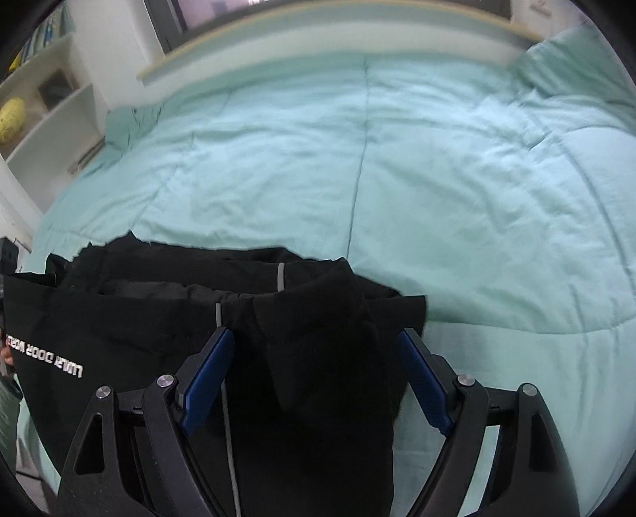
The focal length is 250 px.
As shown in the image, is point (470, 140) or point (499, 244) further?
point (470, 140)

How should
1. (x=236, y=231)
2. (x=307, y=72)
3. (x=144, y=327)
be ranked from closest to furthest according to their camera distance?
(x=144, y=327) → (x=236, y=231) → (x=307, y=72)

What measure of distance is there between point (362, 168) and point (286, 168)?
11.1cm

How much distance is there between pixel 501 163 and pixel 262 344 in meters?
0.39

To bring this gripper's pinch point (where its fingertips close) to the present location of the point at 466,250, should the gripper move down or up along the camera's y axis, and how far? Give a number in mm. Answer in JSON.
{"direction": "up", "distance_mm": 51}

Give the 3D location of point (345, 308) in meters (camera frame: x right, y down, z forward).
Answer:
(0.017, 0.023, 0.130)

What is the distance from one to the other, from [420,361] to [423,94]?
0.53 m

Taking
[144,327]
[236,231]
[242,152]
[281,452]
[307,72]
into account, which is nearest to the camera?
[281,452]

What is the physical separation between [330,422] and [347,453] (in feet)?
0.07

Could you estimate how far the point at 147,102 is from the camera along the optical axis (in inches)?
27.33

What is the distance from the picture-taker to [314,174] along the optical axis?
12.53 inches

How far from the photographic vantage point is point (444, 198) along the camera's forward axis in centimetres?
25.5

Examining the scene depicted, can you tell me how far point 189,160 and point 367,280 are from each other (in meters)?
0.43

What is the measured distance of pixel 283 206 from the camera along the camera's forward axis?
296 mm

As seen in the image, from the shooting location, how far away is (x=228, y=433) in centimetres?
11.0

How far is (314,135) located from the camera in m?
0.37

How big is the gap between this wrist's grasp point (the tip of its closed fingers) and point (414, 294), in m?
0.12

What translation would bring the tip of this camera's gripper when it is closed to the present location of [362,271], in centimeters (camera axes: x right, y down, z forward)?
(4.5, -3.0, 9.9)

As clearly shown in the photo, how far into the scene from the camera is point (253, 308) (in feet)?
0.42

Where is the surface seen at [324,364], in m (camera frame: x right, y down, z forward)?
(0.006, 0.052, 0.121)

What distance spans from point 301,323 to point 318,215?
0.579 ft

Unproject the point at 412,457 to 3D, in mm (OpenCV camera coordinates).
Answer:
(74, 144, 131)

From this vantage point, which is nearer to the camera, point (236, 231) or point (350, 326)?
point (350, 326)

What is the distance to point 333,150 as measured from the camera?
13.44 inches

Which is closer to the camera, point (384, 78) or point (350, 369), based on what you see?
point (350, 369)

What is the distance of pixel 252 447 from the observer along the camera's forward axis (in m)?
0.11

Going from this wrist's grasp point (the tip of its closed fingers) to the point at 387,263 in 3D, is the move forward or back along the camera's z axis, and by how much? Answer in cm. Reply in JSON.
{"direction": "forward", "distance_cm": 9.9}
